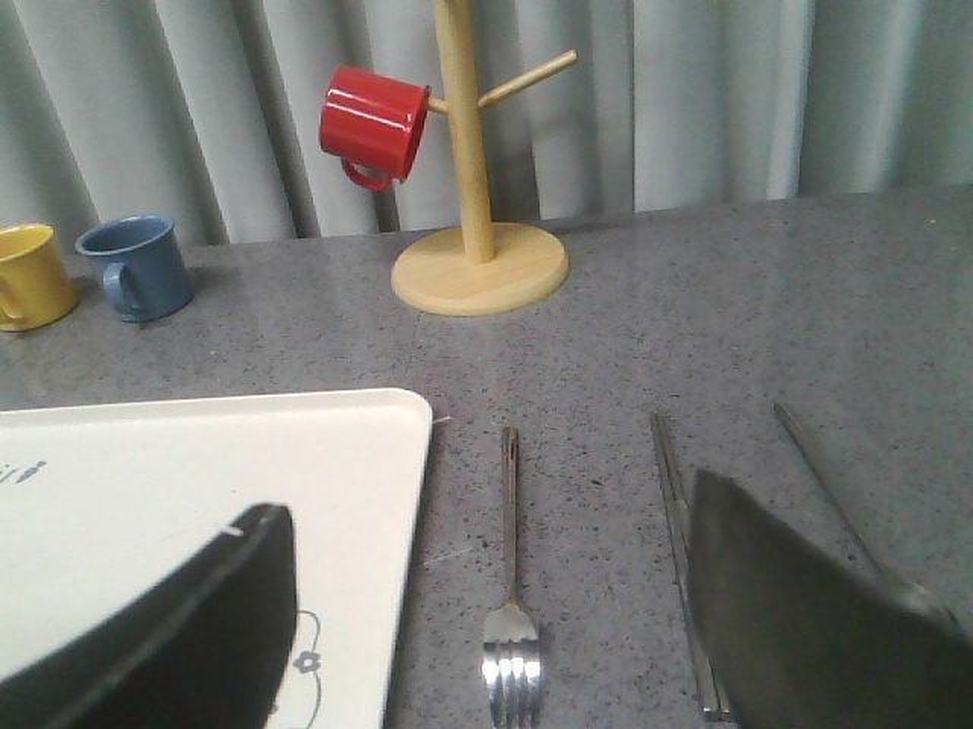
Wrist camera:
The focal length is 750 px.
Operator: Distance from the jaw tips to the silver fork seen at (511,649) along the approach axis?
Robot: 16.1 cm
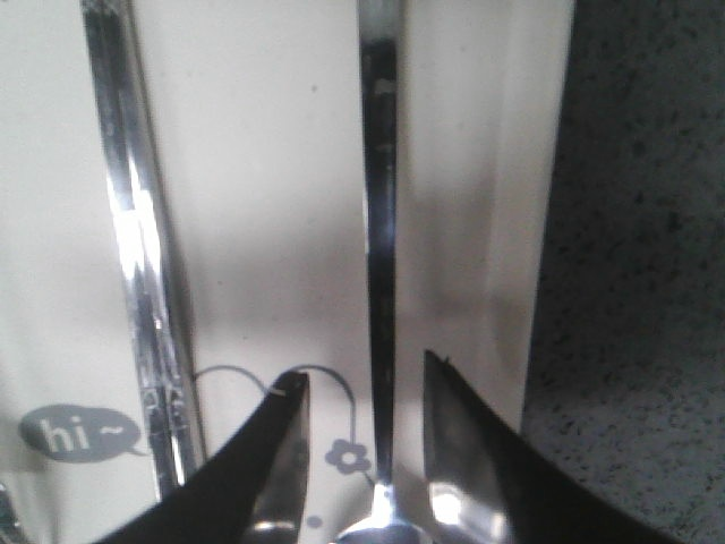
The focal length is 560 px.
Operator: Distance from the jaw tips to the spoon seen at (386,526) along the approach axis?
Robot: 1.9 cm
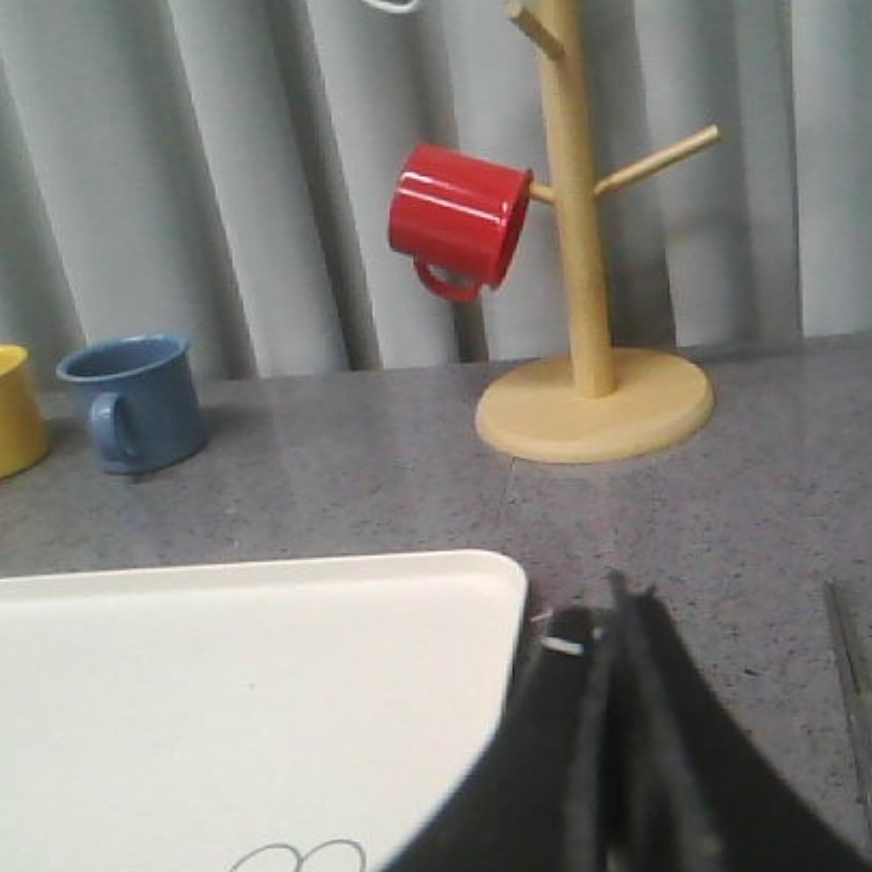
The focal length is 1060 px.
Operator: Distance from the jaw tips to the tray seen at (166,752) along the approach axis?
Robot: 23.7 cm
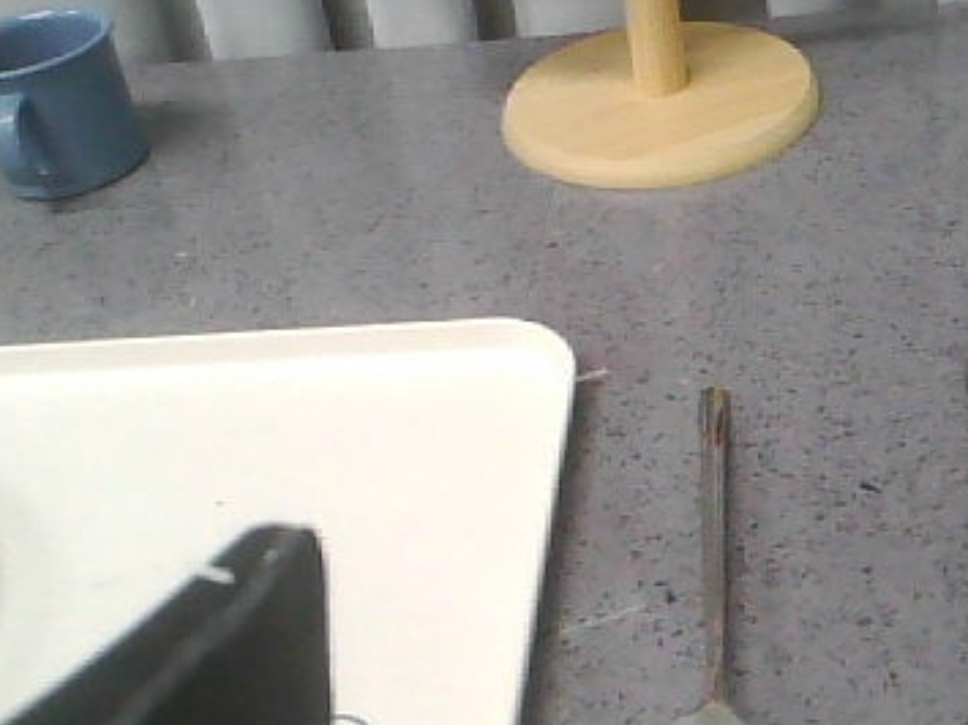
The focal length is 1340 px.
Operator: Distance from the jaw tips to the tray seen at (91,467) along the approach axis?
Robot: 29.7 cm
